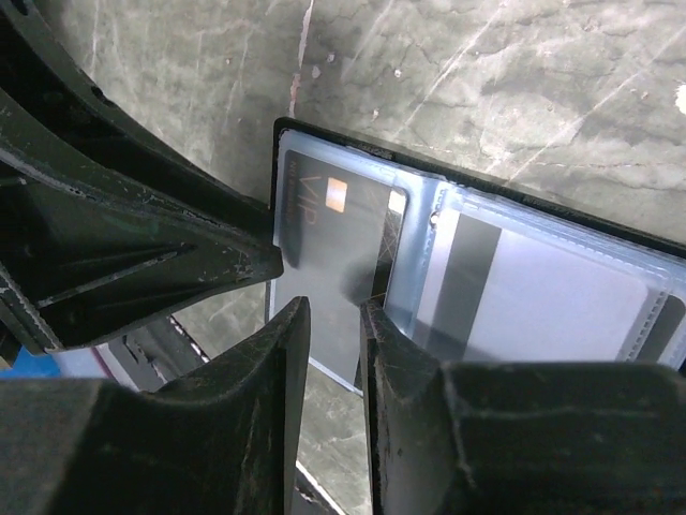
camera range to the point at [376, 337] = 10 cm.
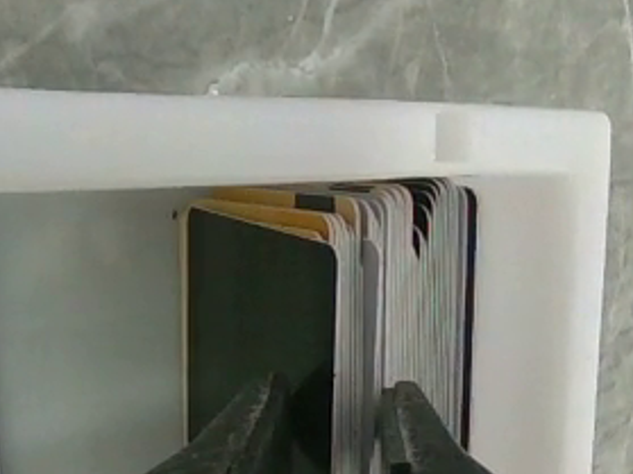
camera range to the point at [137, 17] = 18 cm.
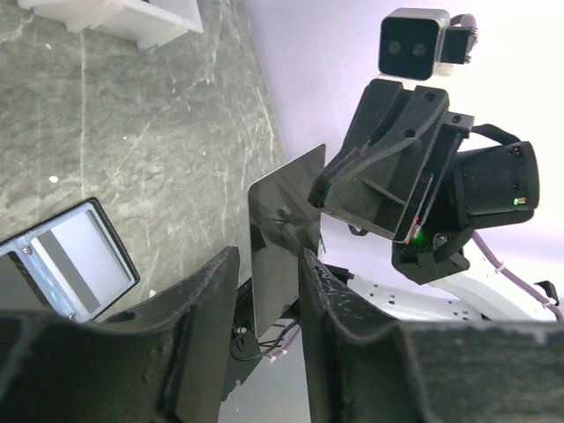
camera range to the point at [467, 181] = 28 cm.
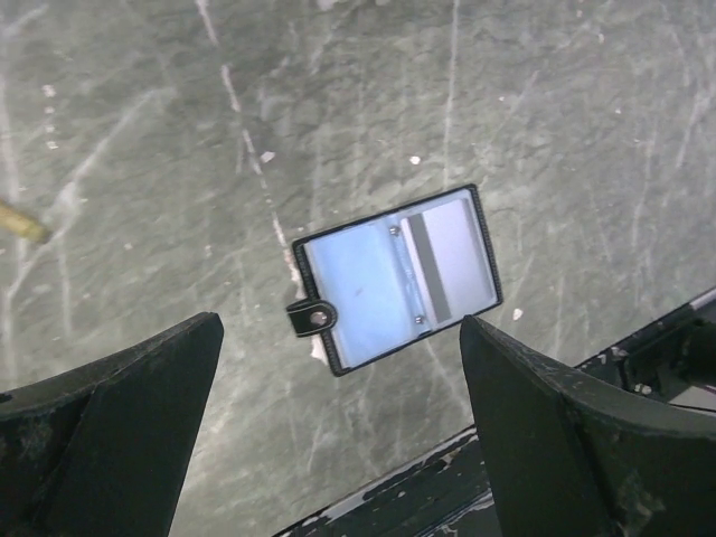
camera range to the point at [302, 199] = 31 cm.
